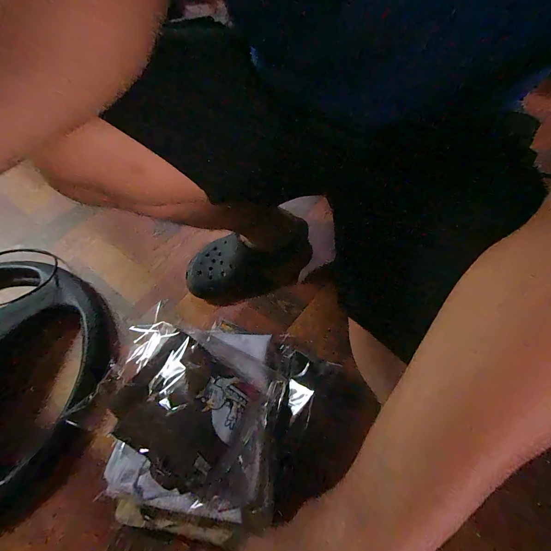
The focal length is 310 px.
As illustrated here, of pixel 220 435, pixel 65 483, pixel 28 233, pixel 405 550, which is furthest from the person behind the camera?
pixel 28 233

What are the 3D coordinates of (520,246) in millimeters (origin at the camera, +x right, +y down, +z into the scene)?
(155, -19, 195)

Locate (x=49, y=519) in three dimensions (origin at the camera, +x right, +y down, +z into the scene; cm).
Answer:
(-33.9, 36.6, 46.3)

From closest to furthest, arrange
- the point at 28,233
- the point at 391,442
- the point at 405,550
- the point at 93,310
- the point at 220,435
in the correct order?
the point at 405,550, the point at 391,442, the point at 220,435, the point at 93,310, the point at 28,233

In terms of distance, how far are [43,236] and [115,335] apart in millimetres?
328

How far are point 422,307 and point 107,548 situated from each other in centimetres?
54.8

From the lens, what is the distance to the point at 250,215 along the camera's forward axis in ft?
2.100

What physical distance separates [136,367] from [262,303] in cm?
25.5

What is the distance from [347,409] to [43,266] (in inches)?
25.46

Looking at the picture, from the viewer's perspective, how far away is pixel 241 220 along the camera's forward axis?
64.0 cm

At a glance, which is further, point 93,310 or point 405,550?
point 93,310

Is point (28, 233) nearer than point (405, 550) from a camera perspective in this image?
No

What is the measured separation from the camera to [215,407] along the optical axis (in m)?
0.421

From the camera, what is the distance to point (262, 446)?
41.5 centimetres

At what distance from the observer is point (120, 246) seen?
0.698 m

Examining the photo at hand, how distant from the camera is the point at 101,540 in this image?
448 mm

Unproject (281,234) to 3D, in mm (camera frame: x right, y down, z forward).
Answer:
(12, -87, 653)

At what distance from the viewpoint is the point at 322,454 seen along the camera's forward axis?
42.2 centimetres

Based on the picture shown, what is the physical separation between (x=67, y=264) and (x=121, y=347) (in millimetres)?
247

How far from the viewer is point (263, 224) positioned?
646 mm

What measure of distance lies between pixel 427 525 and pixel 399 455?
0.029 metres

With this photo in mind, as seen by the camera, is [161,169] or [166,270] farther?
[166,270]

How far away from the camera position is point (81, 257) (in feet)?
2.251
